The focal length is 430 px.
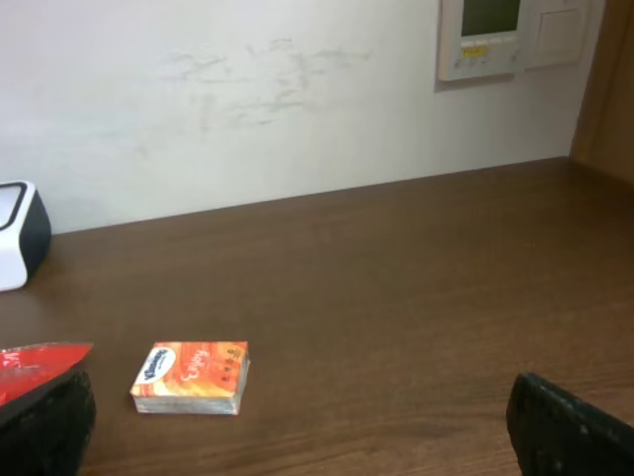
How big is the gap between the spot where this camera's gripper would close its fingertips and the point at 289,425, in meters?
0.217

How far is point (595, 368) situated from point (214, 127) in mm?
492

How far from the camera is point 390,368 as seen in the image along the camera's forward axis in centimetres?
33.1

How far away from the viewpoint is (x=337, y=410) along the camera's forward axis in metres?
0.300

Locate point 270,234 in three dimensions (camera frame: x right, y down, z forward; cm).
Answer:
(-6.0, -0.4, 54.5)

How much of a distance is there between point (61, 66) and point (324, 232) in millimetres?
376

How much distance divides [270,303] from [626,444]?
363 mm

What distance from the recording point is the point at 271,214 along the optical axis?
0.594m

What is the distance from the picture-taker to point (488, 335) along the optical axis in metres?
0.357

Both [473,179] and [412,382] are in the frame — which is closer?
[412,382]

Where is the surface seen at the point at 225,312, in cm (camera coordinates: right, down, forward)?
(-8.8, 7.1, 40.7)

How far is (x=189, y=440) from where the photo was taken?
0.283 m

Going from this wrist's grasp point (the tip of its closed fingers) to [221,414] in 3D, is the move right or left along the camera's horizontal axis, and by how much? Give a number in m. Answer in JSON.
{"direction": "left", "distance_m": 0.064}

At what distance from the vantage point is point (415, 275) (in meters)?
0.441

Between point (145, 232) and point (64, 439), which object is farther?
point (145, 232)

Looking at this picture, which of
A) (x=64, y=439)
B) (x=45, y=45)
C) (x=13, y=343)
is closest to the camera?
(x=64, y=439)

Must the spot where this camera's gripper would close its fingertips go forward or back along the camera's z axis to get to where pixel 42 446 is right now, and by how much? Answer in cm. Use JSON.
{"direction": "back", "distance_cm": 1.9}

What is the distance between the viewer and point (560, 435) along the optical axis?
79mm

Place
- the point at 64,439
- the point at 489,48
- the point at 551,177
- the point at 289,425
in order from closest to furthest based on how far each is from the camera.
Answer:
the point at 64,439, the point at 289,425, the point at 489,48, the point at 551,177

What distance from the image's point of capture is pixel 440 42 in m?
0.586

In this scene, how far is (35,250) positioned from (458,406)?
486 millimetres

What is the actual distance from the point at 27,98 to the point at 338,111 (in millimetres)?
398

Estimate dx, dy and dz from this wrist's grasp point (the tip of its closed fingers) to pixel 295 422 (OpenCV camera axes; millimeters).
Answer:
(-11, 92, 198)

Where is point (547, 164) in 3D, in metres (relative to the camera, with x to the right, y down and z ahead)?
(0.367, -0.117, 0.695)

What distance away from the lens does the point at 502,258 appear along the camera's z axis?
45.8 centimetres

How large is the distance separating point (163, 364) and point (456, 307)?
0.831 feet
